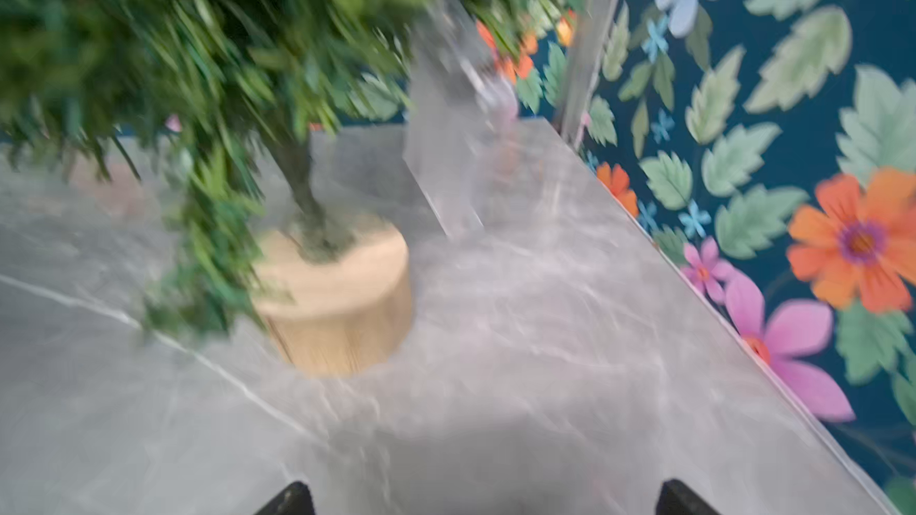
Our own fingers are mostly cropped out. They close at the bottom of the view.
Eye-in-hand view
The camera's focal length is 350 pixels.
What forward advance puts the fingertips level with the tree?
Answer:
~4.7 centimeters
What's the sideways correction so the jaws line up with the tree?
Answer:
left: 10.9 centimeters
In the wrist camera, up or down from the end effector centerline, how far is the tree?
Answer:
up: 9.8 centimeters
